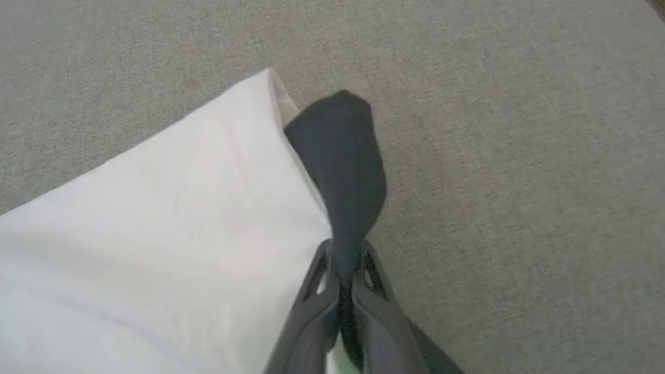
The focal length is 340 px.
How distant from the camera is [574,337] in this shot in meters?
0.14

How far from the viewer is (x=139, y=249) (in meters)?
0.16

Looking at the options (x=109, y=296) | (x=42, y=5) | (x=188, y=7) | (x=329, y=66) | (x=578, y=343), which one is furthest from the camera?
(x=42, y=5)

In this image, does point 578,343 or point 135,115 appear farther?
point 135,115

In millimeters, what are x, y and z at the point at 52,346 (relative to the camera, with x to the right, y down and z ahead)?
(-129, 74, 154)

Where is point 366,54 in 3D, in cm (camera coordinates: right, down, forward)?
(1.9, -7.5, 19.7)

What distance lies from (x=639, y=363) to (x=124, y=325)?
223mm

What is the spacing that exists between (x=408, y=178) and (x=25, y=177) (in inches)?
8.24

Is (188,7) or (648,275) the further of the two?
(188,7)

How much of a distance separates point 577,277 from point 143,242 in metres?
0.20

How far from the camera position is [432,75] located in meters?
0.19

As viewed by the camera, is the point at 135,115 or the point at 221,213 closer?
the point at 221,213

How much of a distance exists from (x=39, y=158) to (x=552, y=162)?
275 millimetres

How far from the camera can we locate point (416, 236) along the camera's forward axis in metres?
0.16

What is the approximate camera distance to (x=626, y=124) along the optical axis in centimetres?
16.7

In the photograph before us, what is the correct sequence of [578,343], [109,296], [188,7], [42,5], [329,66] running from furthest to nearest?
[42,5], [188,7], [329,66], [109,296], [578,343]

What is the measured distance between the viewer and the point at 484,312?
14.2cm

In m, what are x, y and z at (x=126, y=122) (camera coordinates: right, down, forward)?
(-0.116, -0.036, 0.197)

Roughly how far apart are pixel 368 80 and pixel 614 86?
0.13 m

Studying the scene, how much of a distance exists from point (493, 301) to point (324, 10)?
0.19m

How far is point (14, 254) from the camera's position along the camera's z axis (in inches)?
6.64

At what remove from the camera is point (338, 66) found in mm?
196

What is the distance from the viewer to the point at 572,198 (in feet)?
0.51
